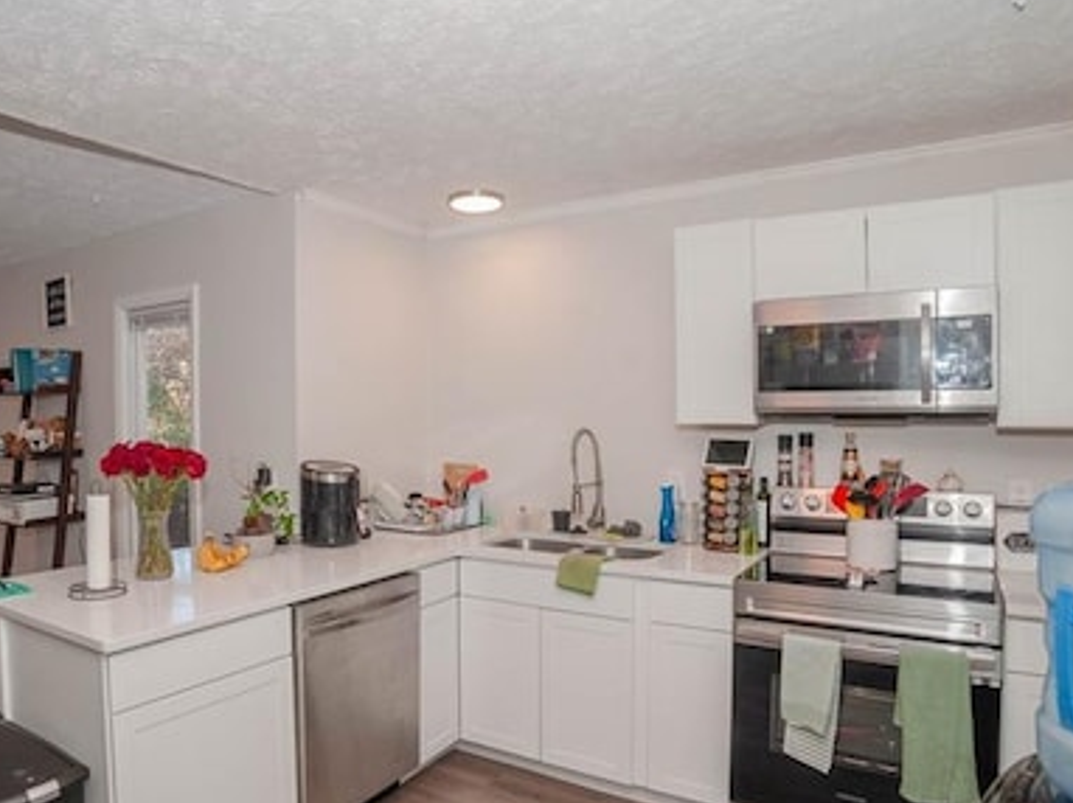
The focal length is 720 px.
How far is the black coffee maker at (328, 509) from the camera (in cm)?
317.4
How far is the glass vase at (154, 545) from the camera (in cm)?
251.6
